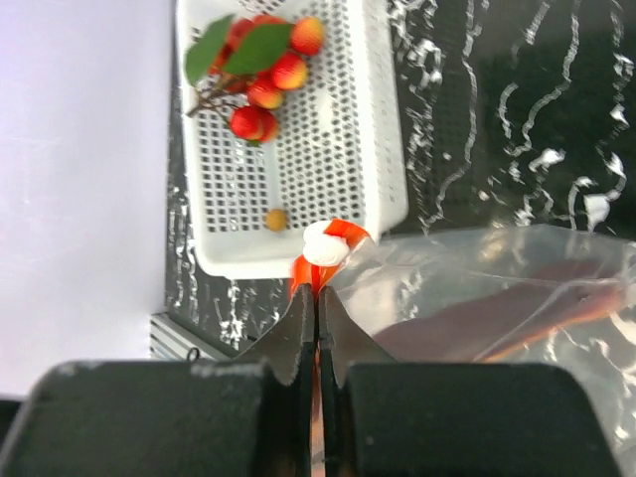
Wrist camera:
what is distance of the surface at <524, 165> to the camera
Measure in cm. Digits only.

29.9

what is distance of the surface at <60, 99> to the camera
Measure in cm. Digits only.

63.1

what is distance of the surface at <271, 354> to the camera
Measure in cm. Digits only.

8.3

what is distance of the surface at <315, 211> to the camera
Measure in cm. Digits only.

45.3

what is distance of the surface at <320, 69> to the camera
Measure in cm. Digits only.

44.0

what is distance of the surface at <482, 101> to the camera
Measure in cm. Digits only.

31.9

